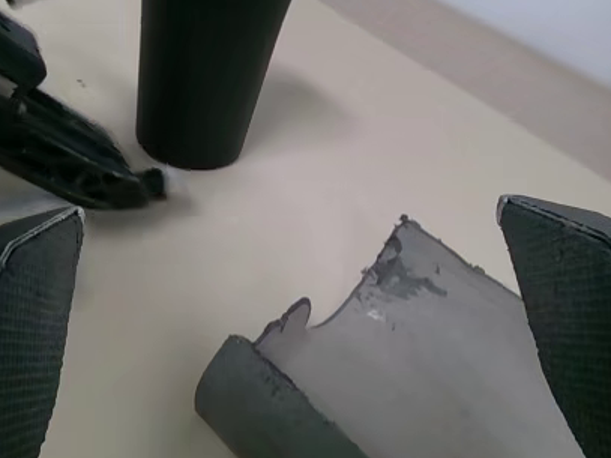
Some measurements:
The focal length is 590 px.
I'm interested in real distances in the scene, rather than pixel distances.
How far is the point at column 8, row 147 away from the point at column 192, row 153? 106 mm
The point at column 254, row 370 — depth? 175 mm
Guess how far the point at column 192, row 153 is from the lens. 303 mm
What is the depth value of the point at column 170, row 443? 185 mm
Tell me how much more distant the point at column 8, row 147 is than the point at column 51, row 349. 128 mm
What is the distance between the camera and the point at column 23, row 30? 213 mm
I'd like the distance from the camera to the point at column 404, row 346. 240 mm
